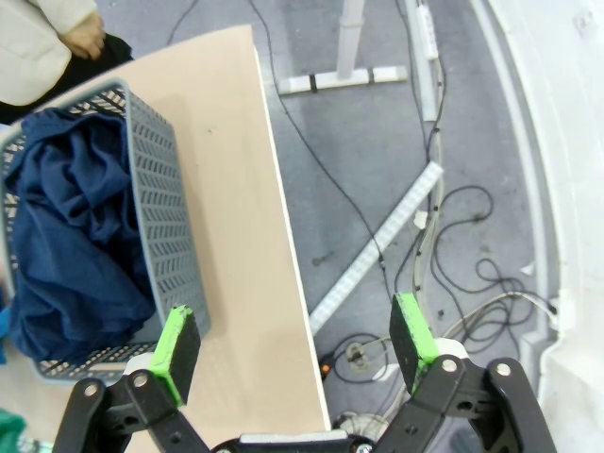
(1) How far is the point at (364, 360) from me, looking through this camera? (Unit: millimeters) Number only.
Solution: 1304
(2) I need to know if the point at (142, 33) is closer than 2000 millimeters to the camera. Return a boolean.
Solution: True
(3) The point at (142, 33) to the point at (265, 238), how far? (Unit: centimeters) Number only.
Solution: 148
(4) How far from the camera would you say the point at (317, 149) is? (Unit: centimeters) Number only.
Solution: 126
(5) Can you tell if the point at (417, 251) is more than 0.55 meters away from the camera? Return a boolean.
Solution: True
